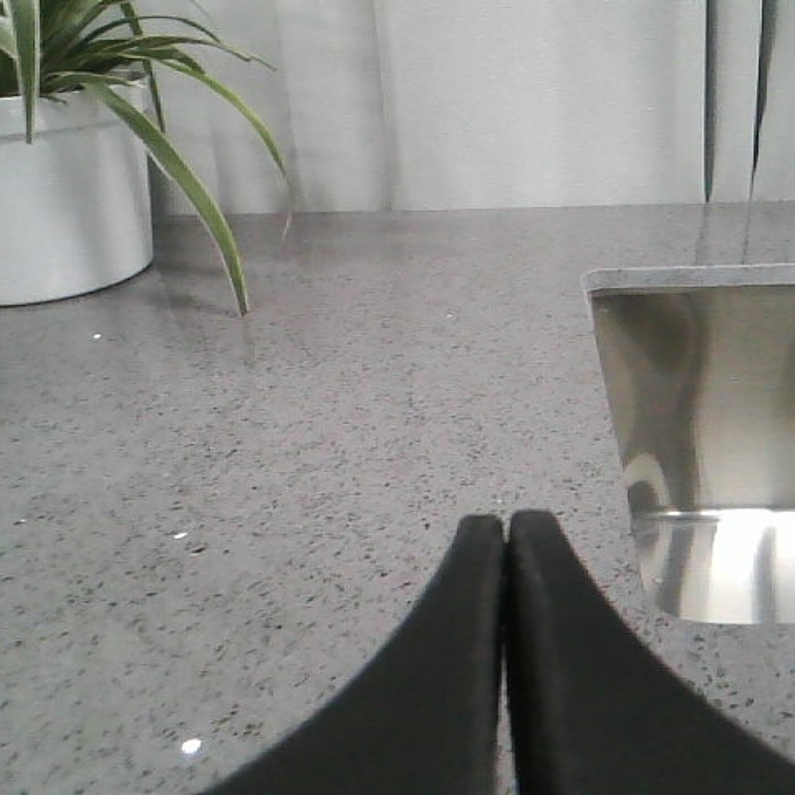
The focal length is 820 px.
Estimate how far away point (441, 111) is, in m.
0.698
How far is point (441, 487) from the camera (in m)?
0.332
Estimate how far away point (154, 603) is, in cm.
28.0
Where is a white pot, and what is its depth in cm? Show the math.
Pixel: (73, 232)
Edge pixels: (73, 93), (73, 293)
Apparent size = 293 - 93 = 200 px
True size: about 12.8 cm
Distance from the camera = focal length * true size / apparent size = 820 * 12.8 / 200 = 52.5 cm
